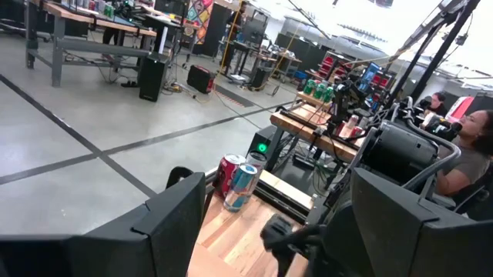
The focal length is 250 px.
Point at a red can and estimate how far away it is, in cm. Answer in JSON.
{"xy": [229, 162], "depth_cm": 69.8}
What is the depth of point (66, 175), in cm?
181.9
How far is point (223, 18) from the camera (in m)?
5.70
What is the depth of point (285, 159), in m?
2.75
